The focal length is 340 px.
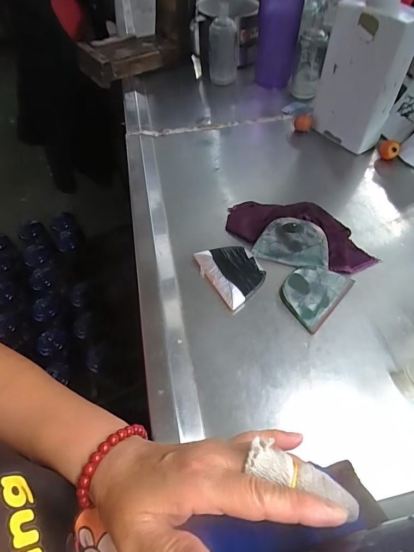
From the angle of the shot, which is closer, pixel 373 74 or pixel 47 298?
pixel 373 74

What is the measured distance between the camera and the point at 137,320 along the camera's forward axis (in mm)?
935

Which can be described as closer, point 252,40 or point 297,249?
point 297,249

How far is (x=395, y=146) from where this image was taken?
50.5 centimetres

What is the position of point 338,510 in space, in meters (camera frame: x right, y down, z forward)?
(0.070, 0.124, 0.178)

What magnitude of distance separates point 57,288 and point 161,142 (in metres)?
0.592

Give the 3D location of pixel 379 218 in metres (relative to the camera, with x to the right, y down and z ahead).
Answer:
(0.226, -0.076, 0.442)

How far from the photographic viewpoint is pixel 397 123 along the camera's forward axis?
1.747 ft

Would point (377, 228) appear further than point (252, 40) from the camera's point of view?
No

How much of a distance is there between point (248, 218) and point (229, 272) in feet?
0.290

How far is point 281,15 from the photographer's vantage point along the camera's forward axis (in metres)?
0.587

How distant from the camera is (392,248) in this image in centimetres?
41.4

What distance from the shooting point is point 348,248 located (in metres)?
0.397

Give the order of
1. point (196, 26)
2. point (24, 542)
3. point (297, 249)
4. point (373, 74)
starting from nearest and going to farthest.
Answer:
point (24, 542) < point (297, 249) < point (373, 74) < point (196, 26)

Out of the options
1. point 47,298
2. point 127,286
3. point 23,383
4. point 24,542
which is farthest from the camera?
point 127,286

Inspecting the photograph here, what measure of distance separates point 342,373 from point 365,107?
37.6 cm

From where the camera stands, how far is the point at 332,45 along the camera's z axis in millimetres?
481

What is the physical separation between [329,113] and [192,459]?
53.3 centimetres

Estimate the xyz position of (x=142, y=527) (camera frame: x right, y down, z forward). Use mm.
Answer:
(-35, 137, 183)

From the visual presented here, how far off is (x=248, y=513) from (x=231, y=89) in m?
0.737

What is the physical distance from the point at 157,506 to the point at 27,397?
14.2cm

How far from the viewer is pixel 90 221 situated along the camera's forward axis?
1383mm

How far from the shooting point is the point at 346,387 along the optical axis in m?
0.316
